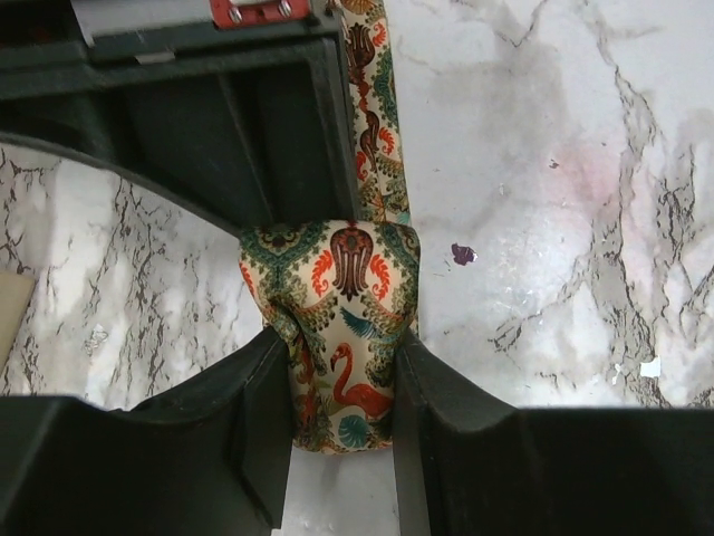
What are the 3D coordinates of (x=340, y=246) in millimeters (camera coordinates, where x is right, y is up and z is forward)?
(-5, 7, 112)

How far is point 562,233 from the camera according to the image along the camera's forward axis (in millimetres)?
161

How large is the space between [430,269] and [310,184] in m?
0.06

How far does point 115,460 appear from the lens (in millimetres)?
45

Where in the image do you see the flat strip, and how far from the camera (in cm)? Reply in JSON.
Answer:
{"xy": [379, 112], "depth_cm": 15.2}

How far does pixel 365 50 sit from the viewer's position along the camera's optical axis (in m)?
0.15

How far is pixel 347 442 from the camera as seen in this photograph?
4.81 inches

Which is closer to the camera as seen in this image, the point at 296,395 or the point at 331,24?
the point at 331,24

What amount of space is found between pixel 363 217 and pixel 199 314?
72 millimetres

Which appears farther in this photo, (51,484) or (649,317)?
(649,317)

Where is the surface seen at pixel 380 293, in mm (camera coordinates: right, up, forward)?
(5, -5, 110)

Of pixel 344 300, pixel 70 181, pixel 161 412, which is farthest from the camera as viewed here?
pixel 70 181

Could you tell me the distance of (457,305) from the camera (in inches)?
6.26

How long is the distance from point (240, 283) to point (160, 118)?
0.233ft

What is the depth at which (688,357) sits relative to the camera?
0.15m

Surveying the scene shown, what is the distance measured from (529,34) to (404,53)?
5.1 centimetres

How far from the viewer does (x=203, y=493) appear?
6.4 centimetres

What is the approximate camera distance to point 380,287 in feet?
0.36

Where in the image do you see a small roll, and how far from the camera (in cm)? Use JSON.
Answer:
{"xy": [336, 269], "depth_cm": 11.1}
